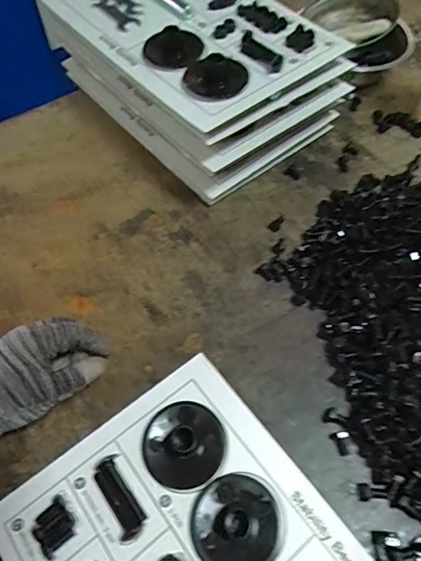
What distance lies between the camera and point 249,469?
1.164ft

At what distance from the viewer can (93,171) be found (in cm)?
54.1

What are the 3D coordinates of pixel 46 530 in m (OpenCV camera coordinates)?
(-0.130, 0.199, 0.327)

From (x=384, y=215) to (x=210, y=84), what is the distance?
23.3 cm

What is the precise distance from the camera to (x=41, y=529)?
32.8 centimetres

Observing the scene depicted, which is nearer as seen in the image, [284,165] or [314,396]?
[314,396]

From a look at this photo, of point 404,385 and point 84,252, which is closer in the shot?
point 404,385

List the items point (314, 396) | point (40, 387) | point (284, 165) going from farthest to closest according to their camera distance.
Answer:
point (284, 165) > point (314, 396) > point (40, 387)

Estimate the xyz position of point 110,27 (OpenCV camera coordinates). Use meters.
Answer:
(-0.124, -0.313, 0.510)

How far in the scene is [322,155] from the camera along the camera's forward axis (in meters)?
0.55

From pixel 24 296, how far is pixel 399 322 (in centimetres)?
38.4

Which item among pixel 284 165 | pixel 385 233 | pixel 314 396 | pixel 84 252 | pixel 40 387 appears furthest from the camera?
pixel 284 165

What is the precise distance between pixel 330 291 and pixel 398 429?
0.15 meters

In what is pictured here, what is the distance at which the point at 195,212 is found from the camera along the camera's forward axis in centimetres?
51.0

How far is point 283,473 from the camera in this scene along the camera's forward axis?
35.6 centimetres

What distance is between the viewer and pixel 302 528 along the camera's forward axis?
332mm

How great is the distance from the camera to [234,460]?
35.7 cm

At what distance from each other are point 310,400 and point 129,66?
0.42 meters

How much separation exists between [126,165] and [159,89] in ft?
0.40

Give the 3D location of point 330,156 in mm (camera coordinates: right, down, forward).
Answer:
(160, -165, 550)

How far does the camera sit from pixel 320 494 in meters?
0.35

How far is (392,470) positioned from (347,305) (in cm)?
15.5

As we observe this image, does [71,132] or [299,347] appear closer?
[299,347]
